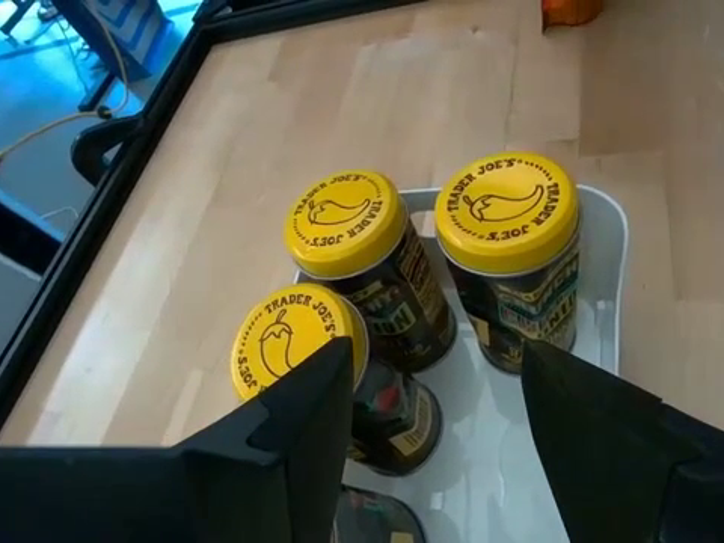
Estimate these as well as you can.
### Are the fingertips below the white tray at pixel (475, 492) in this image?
No

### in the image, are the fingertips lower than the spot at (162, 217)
Yes

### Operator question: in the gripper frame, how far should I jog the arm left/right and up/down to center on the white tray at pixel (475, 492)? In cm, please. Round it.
Right: 3 centimetres, then down: 11 centimetres

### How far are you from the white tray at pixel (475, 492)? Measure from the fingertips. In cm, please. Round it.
Roughly 14 centimetres

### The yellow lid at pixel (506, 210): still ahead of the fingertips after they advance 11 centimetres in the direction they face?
No

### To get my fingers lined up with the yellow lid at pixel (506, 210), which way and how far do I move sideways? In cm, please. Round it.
Right: 3 centimetres

